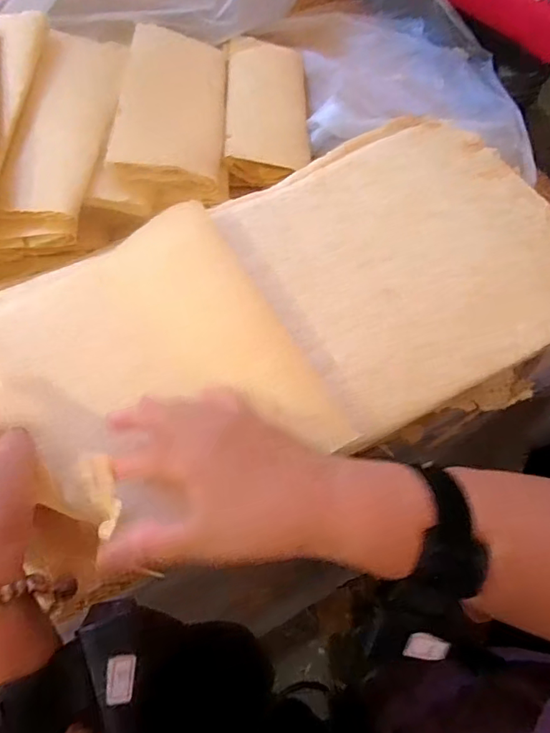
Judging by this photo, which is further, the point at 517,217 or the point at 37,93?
the point at 37,93

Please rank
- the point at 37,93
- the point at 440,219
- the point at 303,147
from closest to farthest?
1. the point at 440,219
2. the point at 37,93
3. the point at 303,147

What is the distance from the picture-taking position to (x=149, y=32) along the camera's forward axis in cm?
60.7

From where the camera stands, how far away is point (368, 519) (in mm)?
273

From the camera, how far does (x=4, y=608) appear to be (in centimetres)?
26.1

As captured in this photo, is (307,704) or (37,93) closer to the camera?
(307,704)

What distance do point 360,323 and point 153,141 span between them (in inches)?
11.89

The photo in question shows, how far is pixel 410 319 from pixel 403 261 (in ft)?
0.203

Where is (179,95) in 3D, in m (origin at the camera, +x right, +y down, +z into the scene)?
(-0.110, -0.315, 0.578)

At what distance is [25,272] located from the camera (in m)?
0.492

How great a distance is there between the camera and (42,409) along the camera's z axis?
0.388m

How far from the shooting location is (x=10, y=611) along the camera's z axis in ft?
0.862

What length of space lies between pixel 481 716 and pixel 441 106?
2.169ft

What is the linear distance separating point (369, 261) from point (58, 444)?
0.308 metres

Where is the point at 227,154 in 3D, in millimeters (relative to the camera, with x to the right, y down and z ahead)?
(-53, -237, 558)

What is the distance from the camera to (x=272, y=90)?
0.632 metres

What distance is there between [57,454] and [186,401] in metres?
0.106

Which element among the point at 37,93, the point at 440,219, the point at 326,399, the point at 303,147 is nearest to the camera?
the point at 326,399

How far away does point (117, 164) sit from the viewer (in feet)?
1.625

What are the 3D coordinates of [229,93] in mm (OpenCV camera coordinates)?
(-55, -334, 609)

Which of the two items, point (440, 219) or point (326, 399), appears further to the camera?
point (440, 219)

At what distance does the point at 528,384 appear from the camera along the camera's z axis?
48.2 cm

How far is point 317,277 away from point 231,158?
199 mm
